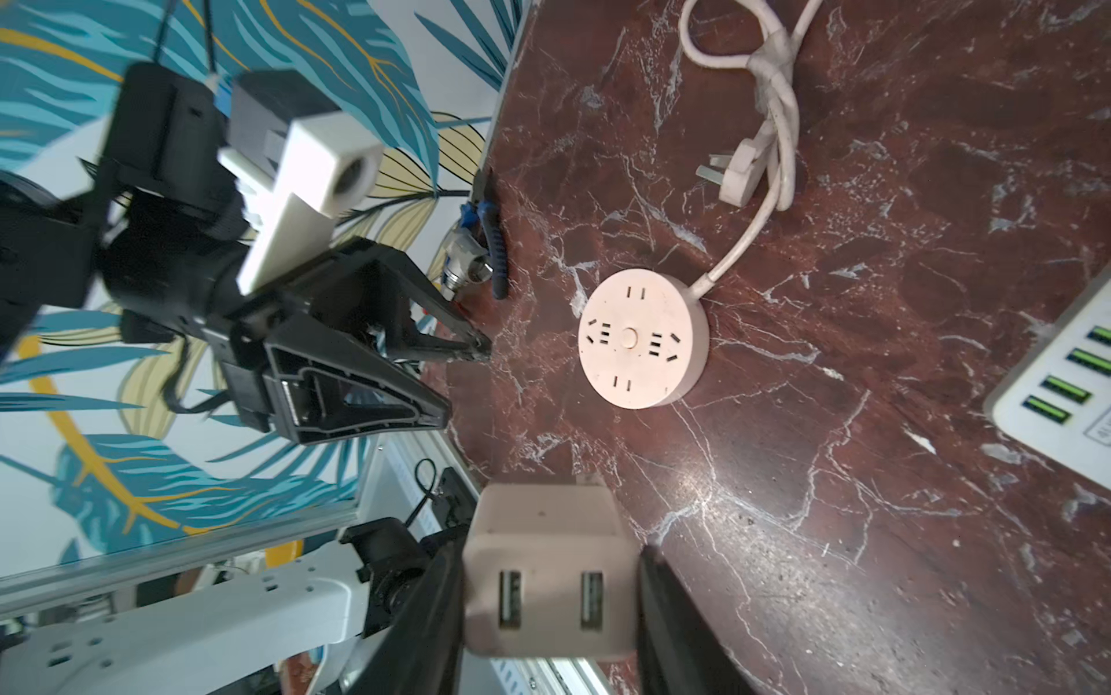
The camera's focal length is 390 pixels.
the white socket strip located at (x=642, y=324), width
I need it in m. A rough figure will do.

Side to side, the width of the white socket strip located at (x=642, y=324) is about 0.10 m.

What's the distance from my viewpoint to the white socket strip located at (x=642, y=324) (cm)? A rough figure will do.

In this image, the depth of the white socket strip located at (x=642, y=324) is roughly 29 cm.

